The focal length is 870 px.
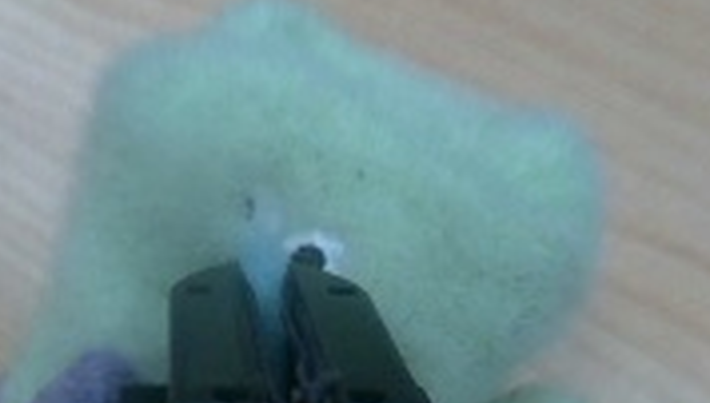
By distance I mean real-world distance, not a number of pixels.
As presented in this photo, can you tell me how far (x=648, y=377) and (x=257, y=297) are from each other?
0.095 metres

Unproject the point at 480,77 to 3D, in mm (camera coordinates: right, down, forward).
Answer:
(24, -25, 192)

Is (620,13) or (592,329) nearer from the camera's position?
(592,329)

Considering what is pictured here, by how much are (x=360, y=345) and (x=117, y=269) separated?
30 mm

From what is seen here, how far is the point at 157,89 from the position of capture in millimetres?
96

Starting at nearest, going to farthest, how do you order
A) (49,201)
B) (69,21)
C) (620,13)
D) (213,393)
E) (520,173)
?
1. (213,393)
2. (520,173)
3. (49,201)
4. (69,21)
5. (620,13)

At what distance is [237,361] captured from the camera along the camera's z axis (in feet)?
0.255

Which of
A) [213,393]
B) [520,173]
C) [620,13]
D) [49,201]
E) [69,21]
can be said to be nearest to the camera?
[213,393]

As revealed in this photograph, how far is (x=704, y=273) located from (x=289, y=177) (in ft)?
0.363

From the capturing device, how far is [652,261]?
0.177 meters

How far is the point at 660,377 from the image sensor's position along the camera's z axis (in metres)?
0.164

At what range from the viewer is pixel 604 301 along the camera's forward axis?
0.170 m

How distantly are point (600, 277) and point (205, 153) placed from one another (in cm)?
10.0

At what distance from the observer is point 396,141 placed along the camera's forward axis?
0.095 metres

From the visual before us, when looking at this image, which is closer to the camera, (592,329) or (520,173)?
(520,173)

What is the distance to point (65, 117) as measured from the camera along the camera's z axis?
166 millimetres

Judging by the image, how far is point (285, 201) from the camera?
0.094 meters

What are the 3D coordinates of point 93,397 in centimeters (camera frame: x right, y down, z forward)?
(-2.8, 2.1, 8.8)

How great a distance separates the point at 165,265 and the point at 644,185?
0.119m

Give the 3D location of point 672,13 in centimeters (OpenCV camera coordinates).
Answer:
(6.7, -4.0, 21.2)

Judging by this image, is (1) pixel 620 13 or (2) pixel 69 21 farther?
(1) pixel 620 13

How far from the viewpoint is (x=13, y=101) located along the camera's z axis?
0.543 ft

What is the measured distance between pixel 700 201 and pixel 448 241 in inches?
4.34
